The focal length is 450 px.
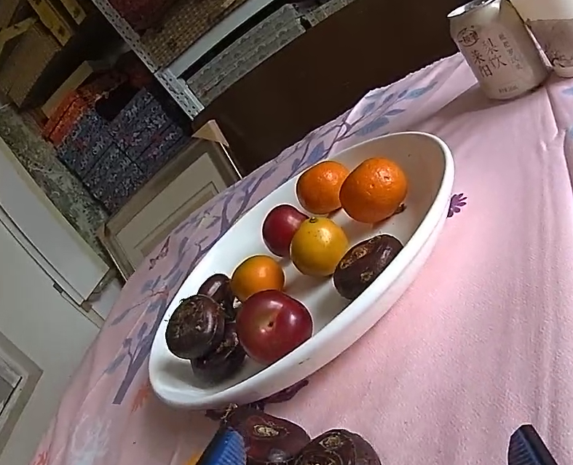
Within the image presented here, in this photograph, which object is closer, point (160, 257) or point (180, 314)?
point (180, 314)

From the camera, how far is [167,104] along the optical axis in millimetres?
1440

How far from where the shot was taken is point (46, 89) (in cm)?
154.7

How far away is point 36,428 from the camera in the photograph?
115.8 cm

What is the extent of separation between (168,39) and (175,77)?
13.0cm

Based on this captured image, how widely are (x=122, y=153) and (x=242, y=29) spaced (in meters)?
0.637

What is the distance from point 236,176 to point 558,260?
3.899ft

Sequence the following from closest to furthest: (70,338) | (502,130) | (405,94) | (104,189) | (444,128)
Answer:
(502,130) → (444,128) → (405,94) → (70,338) → (104,189)

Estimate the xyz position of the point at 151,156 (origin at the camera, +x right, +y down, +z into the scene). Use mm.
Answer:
(-491, -282, 1557)

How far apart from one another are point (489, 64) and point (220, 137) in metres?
1.052

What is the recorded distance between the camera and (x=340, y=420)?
0.635 ft

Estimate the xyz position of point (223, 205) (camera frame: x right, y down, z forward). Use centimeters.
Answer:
(-9.4, -4.2, 67.0)

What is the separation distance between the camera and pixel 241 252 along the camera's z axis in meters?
0.413

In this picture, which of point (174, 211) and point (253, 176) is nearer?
point (253, 176)

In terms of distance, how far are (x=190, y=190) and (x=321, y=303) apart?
1196 mm

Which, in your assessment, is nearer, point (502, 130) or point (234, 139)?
point (502, 130)

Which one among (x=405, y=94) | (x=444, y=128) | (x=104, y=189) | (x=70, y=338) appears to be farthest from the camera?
(x=104, y=189)

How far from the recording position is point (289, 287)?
316 millimetres

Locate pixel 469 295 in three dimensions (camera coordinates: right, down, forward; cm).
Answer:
(8.7, 2.9, 20.0)

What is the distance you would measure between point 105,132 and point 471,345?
162.7cm

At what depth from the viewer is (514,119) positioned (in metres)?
0.312

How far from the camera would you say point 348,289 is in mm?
230

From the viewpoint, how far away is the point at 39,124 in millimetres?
1599
